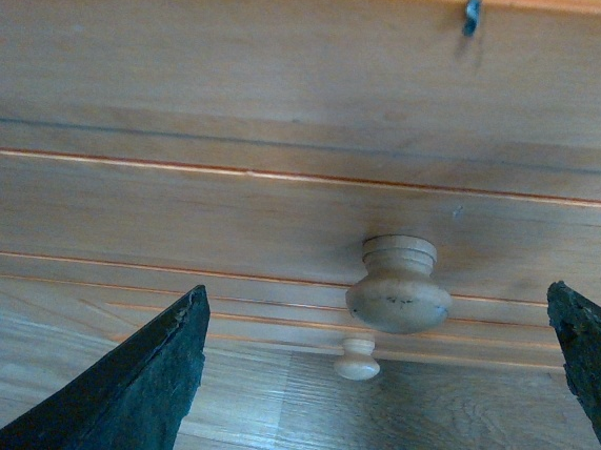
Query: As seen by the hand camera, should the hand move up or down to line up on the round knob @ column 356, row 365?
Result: Move the hand down.
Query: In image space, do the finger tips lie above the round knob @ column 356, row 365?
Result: Yes.
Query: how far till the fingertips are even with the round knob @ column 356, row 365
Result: Approximately 8.2 centimetres.
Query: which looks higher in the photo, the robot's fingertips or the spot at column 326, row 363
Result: The robot's fingertips are higher in the photo.
